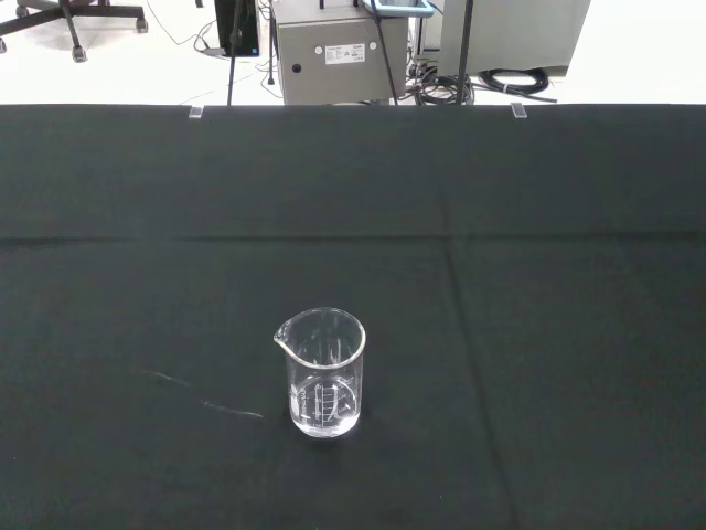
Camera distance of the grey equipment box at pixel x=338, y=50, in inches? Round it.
The grey equipment box at pixel x=338, y=50 sits about 88 inches away.

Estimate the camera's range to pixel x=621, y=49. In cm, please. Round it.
172 centimeters.

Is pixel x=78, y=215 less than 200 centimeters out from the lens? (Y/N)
Y

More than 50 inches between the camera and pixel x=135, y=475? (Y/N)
N

